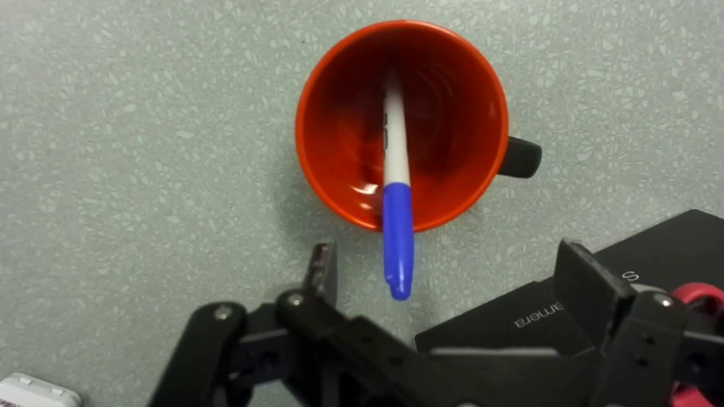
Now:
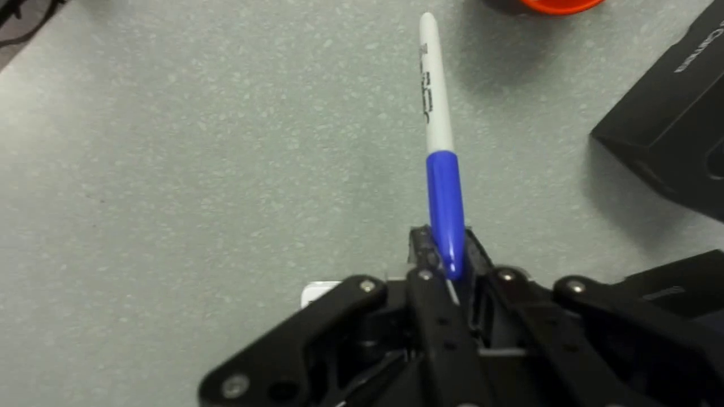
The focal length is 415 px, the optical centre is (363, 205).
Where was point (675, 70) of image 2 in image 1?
[512, 319]
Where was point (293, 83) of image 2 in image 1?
[69, 135]
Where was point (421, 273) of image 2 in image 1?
on the gripper
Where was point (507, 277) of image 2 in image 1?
on the gripper
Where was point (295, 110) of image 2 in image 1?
[61, 168]
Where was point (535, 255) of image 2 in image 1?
out of view
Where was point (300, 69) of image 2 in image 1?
[83, 123]
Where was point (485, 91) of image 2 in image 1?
[307, 242]
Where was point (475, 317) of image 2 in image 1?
on the gripper
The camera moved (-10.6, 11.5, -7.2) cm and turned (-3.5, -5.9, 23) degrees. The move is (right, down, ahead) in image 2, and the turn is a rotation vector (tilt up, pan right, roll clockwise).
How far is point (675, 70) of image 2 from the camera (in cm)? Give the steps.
Same point in image 1: (512, 319)
Lens distortion: small
Without the rotation = (512, 319) rotated by (3.5, 5.9, -23) degrees = (589, 220)
Parallax in y = 220 − 70 = 150 px
Pixels from centre = 220 − 205 = 15 px
Depth = (focal length × move down − pixels from centre × move ahead) / parallax = (415 × 11.5 − 15 × (-7.2)) / 150 = (4772.5 − (-108)) / 150 = 4880.5 / 150 = 32.5 cm
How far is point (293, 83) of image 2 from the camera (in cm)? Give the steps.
Same point in image 1: (69, 135)
Lens distortion: small
Without the rotation = (69, 135) rotated by (3.5, 5.9, -23) degrees = (119, 220)
Parallax in x = 119 − 293 = -174 px
Pixels from centre = 119 − 363 = -244 px
Depth = (focal length × move right − pixels from centre × move ahead) / parallax = (415 × (-10.6) − (-244) × (-7.2)) / (-174) = (-4399 − 1756.8) / (-174) = -6155.8 / (-174) = 35.4 cm
